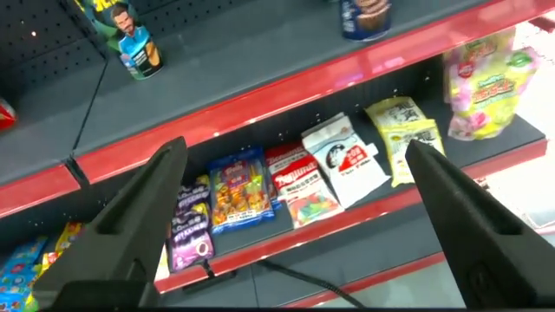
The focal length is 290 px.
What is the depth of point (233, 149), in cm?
84.1
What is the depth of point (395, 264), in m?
0.958
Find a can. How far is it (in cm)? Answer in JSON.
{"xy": [365, 13], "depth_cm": 34.8}
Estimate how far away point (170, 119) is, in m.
0.383
